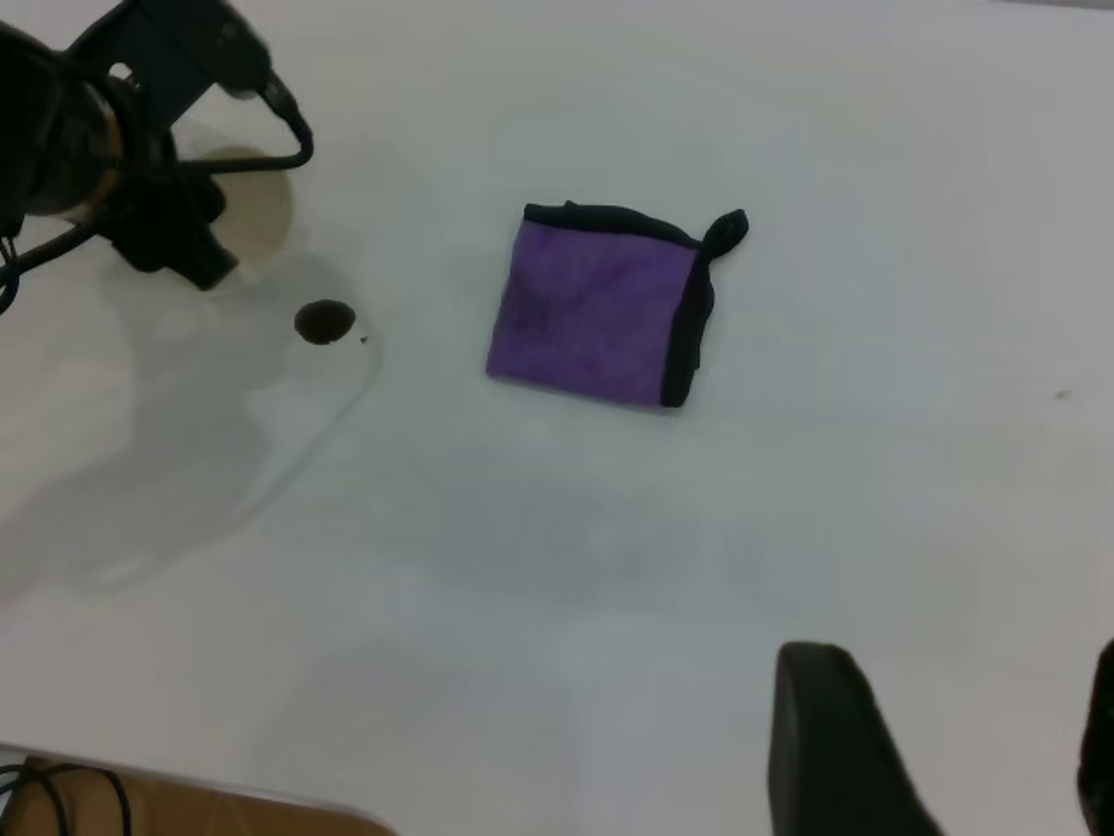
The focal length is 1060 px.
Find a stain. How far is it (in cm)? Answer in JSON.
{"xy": [322, 321], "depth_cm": 59.8}
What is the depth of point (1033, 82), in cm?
67.1
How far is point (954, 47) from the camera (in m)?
0.691
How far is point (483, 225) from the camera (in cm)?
63.0
